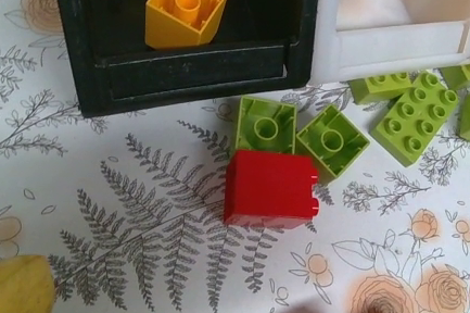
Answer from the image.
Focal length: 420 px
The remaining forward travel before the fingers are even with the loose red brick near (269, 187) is 9.9 centimetres.
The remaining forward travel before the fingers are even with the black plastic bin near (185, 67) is 12.9 centimetres.
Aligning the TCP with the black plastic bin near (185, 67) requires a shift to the left.
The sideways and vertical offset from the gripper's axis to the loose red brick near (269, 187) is 0.6 centimetres to the right and 4.7 centimetres down.
